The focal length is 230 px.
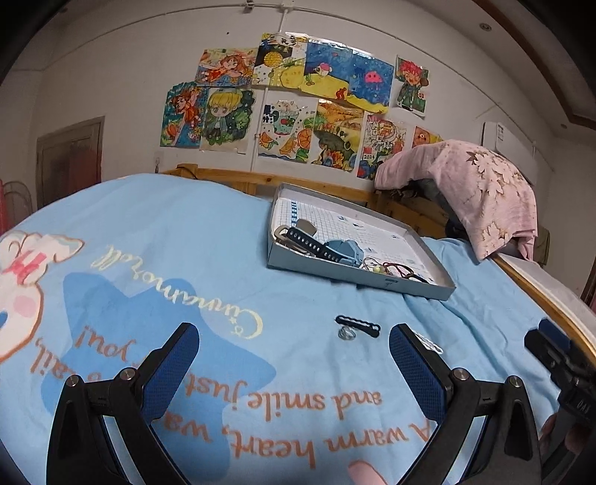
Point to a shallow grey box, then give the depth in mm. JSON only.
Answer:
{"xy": [357, 278], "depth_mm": 316}

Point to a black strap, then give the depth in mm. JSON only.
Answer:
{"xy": [313, 244], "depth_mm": 296}

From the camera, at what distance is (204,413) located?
123 millimetres

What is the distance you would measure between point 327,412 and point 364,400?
35mm

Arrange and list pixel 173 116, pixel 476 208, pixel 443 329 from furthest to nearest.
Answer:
1. pixel 173 116
2. pixel 476 208
3. pixel 443 329

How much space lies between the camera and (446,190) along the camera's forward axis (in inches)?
23.41

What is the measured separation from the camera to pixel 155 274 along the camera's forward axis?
0.207 m

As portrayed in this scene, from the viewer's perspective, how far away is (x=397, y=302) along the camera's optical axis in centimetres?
32.2

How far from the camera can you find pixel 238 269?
283 millimetres

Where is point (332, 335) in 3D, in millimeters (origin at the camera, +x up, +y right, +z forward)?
(-84, 42, 244)

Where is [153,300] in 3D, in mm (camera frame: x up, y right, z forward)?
(-39, -134, 187)

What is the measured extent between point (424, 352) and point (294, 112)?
1.201m

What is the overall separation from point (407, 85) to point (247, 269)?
1391 mm

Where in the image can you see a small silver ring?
(344, 333)

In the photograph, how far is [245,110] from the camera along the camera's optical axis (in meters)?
0.960

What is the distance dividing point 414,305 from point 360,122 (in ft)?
3.544

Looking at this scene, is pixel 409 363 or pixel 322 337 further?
pixel 322 337

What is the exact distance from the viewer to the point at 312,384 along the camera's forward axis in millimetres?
179

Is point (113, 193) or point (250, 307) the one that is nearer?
point (250, 307)

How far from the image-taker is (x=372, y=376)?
0.625 ft
